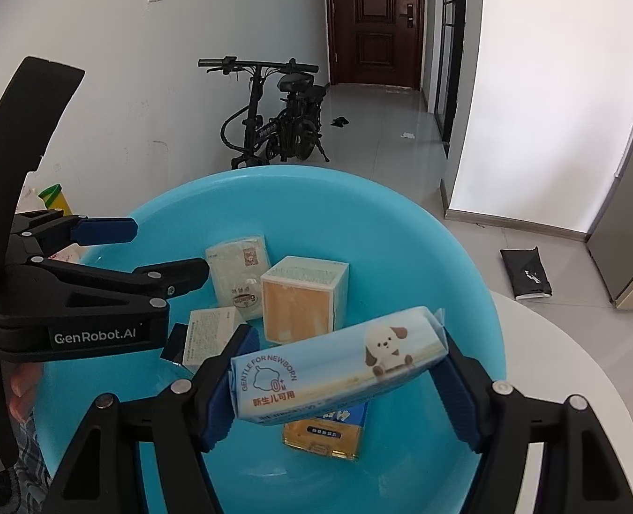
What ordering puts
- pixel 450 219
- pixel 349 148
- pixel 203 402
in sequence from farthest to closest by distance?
pixel 349 148, pixel 450 219, pixel 203 402

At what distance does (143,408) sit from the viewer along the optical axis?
6.8cm

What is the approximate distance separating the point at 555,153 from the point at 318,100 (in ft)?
4.67

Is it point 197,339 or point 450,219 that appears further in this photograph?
point 450,219

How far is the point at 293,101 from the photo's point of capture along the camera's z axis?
1.45m

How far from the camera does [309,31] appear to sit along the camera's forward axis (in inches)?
91.01

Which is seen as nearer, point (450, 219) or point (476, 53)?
point (476, 53)

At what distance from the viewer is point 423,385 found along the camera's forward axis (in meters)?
0.15

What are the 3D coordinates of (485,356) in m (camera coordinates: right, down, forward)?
(0.078, 0.047, 0.112)

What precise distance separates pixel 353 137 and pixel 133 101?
1754 millimetres

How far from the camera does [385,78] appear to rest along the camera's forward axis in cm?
318.2

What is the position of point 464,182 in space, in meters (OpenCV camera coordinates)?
(0.729, -0.371, 1.257)

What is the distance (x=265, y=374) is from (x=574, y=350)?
319 millimetres

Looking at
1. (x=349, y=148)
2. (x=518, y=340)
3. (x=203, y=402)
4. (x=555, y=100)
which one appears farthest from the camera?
(x=349, y=148)

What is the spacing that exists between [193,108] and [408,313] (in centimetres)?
144.6

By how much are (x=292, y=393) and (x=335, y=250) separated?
0.563ft

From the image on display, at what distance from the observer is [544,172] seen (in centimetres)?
104.5

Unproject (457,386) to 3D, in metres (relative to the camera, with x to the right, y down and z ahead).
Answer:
(0.044, 0.041, 0.076)

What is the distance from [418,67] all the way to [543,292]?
3245mm

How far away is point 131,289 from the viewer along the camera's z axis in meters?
0.10

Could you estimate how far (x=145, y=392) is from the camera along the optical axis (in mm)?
206

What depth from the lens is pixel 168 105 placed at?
39.28 inches

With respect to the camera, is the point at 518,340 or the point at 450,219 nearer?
the point at 518,340
